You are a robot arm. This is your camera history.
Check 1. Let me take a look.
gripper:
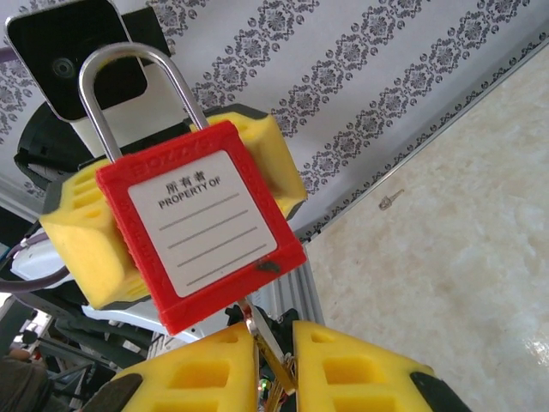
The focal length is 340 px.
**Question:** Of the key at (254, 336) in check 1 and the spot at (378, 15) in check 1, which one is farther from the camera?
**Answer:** spot at (378, 15) in check 1

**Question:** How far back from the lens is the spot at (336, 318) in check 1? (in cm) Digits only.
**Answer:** 54.5

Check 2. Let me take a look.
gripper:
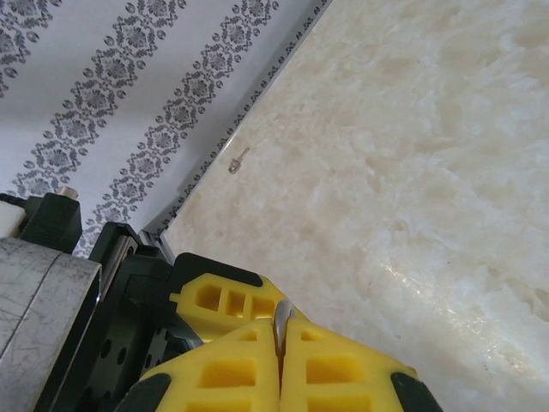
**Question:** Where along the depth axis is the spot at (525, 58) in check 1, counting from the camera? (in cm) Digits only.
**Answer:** 59.6

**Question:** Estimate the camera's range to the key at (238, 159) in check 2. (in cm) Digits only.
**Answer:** 58.2

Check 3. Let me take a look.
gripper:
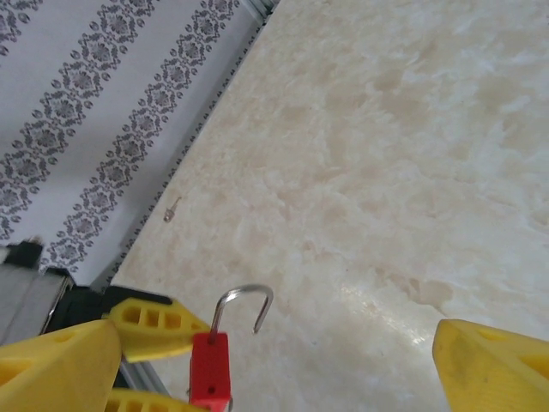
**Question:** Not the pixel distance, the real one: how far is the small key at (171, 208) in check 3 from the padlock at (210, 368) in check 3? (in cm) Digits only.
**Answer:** 47.2

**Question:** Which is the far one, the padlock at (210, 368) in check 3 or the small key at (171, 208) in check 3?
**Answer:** small key

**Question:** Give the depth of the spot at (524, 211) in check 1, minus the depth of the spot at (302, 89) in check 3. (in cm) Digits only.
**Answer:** -12.0

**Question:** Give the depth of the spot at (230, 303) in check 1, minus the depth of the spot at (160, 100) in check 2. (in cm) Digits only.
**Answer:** -51.7

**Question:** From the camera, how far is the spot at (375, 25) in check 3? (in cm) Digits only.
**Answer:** 49.3

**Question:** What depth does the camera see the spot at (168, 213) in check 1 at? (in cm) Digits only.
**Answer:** 8.3

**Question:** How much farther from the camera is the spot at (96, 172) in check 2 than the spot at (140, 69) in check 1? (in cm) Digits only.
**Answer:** 45.0

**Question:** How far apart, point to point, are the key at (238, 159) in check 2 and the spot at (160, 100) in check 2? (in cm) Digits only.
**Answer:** 18.2

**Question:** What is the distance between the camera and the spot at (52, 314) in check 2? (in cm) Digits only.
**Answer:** 7.2

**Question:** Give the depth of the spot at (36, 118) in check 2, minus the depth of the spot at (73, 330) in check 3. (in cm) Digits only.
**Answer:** 43.6

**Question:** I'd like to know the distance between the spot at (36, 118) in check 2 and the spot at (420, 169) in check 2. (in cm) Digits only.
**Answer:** 56.0

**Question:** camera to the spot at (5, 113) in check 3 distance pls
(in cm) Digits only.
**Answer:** 53.4

